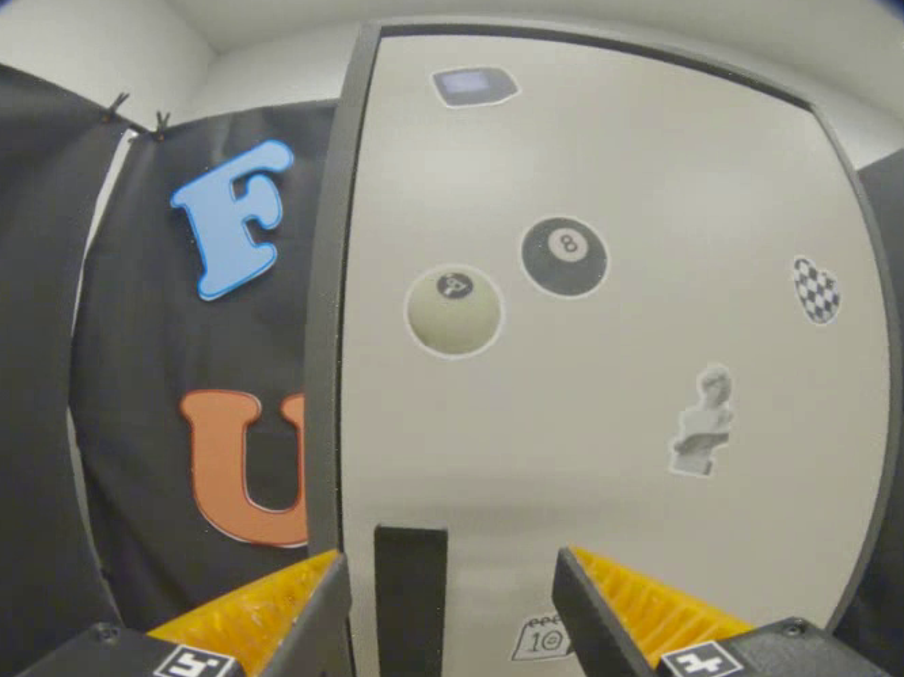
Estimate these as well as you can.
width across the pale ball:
4.2 cm
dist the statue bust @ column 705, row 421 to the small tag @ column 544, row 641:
15.2 cm
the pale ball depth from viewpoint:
19.1 cm
